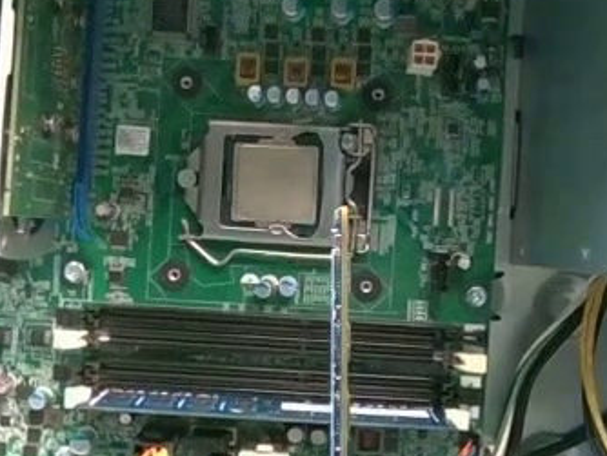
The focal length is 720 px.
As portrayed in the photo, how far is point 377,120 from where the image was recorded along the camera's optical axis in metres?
0.285

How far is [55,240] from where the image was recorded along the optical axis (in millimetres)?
280

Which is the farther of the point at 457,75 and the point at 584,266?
the point at 457,75

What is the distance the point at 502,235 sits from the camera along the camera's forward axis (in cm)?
29.4

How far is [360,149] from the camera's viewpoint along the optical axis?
0.280 m

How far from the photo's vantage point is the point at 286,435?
27.4cm

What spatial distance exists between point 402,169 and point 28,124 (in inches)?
5.50

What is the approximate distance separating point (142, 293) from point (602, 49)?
18.3 cm

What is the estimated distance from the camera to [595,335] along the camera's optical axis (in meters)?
0.262

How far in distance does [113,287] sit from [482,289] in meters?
0.145

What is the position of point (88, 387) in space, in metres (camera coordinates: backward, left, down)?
(-0.263, 0.079, 0.059)

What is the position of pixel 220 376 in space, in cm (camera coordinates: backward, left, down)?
(-27.6, 3.2, 5.7)

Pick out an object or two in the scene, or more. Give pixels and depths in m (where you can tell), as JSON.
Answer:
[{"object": "motherboard", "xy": [173, 37], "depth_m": 0.284}, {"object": "ram", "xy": [338, 346]}, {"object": "bare CPU socket", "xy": [271, 184], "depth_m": 0.277}, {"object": "bluish strip", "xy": [264, 395], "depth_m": 0.271}]

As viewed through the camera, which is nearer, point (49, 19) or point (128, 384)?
point (49, 19)

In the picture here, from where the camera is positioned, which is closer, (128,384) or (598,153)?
(598,153)

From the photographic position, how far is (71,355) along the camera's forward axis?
269 millimetres

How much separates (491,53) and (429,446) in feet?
0.516

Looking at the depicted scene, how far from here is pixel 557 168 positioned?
248 millimetres
